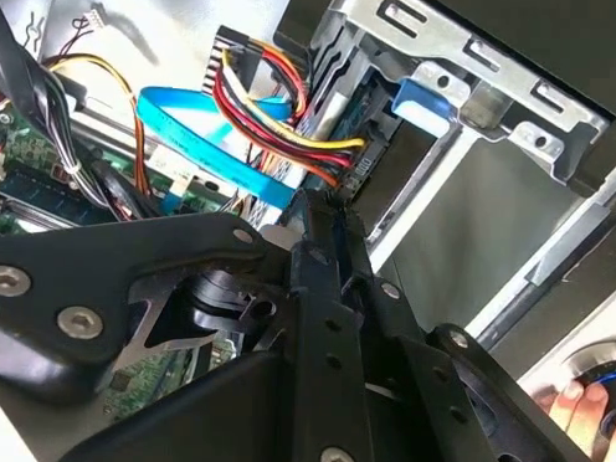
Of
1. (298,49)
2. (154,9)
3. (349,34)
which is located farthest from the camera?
(154,9)

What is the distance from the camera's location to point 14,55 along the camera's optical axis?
0.169m

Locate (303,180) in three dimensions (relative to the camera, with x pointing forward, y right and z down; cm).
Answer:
(16.9, -0.2, -1.7)

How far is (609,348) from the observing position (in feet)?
1.299

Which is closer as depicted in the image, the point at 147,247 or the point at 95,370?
the point at 95,370

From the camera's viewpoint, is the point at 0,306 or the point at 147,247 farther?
the point at 147,247

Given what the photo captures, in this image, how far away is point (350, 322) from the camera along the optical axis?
0.095 metres

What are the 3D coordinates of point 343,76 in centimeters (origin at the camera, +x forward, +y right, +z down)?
(16.8, 1.2, -5.2)

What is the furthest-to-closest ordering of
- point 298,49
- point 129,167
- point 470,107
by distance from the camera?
point 129,167 > point 470,107 > point 298,49

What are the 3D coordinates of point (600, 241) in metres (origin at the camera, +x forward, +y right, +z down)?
(0.148, 0.087, 0.003)

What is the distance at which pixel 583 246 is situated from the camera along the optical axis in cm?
15.2

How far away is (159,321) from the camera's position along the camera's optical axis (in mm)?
102

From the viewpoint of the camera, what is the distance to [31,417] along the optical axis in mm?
61

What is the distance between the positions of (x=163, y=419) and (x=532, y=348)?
0.142m

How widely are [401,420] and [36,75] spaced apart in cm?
19.8

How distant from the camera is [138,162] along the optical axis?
0.877 ft

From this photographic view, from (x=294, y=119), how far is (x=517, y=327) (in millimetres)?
119

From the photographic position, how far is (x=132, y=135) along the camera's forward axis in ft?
0.987

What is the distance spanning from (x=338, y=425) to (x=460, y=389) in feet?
0.110

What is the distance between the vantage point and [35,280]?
0.071 meters

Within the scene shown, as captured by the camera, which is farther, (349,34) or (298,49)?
(349,34)

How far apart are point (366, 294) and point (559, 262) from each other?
72 millimetres

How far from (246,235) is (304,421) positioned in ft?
0.181
